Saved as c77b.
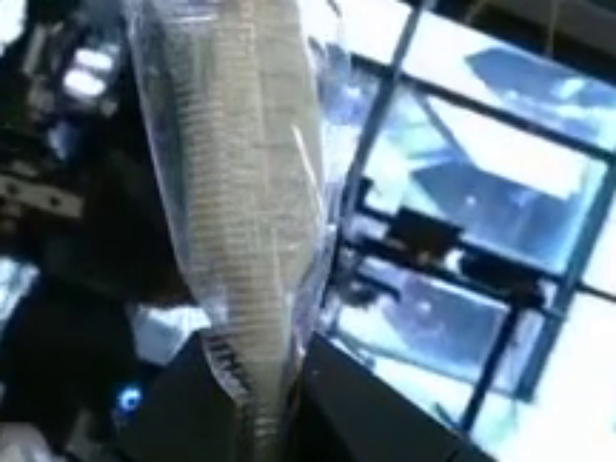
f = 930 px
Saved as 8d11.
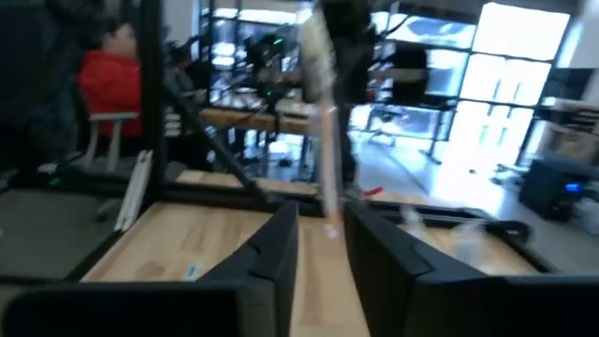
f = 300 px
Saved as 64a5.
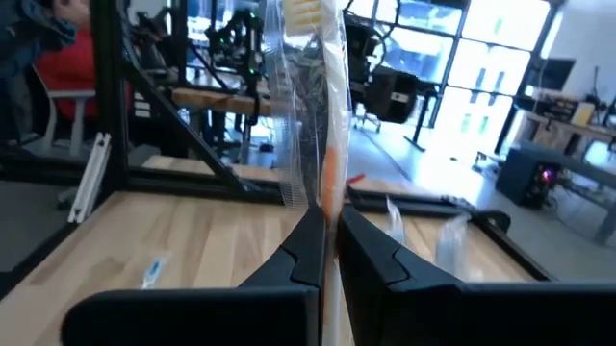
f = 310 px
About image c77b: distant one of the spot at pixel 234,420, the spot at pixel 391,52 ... The spot at pixel 391,52
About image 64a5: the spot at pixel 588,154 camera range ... 3.08 m
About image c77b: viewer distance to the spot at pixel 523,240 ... 4.85 m
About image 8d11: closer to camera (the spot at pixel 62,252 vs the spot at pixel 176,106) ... The spot at pixel 62,252
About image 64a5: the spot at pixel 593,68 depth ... 4.14 m
